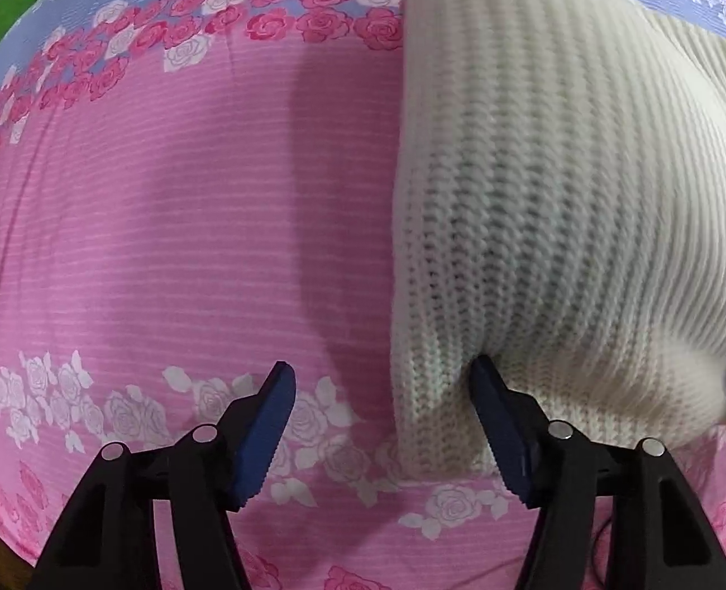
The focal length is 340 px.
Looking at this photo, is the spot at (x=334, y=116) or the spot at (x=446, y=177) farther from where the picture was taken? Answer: spot at (x=334, y=116)
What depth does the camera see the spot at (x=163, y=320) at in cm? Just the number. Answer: 14.0
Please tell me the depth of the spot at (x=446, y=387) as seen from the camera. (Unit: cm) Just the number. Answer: 11.1
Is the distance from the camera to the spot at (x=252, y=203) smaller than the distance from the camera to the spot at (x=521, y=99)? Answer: no
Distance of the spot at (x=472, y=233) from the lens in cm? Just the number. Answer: 8.5
